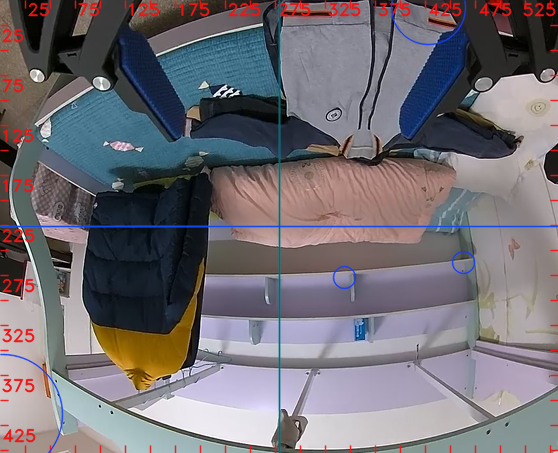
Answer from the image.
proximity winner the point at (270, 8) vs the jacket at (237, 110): point at (270, 8)
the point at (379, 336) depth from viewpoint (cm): 129.7
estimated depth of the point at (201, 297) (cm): 92.6
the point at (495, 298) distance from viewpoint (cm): 95.6
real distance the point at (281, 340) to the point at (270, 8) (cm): 149.8
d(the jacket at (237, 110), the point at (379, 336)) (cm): 130.5
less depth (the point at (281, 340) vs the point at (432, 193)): point at (432, 193)
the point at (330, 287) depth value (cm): 140.2
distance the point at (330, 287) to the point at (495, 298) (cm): 90.8
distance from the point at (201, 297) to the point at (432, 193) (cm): 95.2
